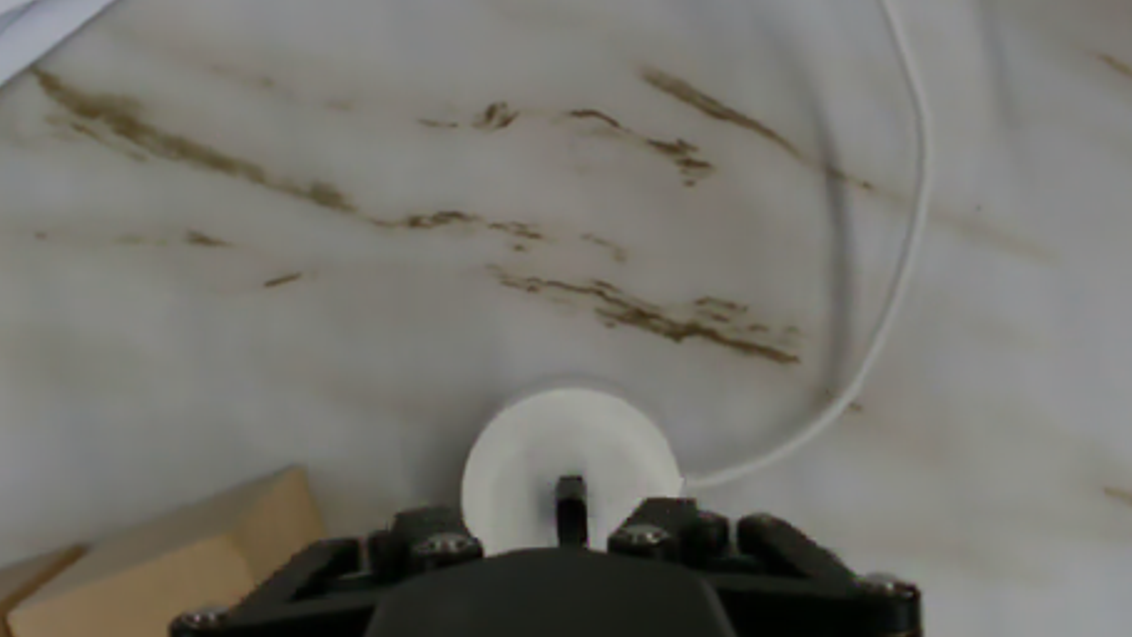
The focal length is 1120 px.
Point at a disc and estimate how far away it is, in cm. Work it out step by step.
Pixel: (573, 431)
Edge pixels: (463, 475), (674, 460)
Span in pixels = √((674 - 463)² + (475 - 460)²) = 212 px
Real span ≈ 5.8 cm
Distance from the camera = focal length × real span / span in pixels = 1120 × 5.8 / 212 = 30.6 cm
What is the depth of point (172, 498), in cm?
32.7
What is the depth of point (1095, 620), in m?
0.322
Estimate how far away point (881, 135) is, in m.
0.315
